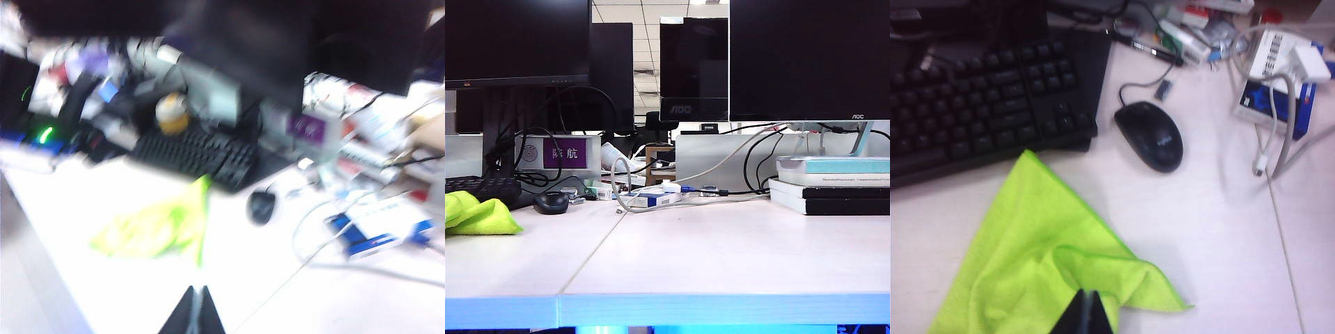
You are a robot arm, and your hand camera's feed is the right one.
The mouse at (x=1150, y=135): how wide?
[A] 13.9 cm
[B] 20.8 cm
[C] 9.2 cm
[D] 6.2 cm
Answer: D
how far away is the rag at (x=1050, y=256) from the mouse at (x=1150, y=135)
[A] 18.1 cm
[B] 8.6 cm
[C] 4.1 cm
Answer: A
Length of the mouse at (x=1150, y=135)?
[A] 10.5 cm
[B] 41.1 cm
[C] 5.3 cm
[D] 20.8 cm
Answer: A
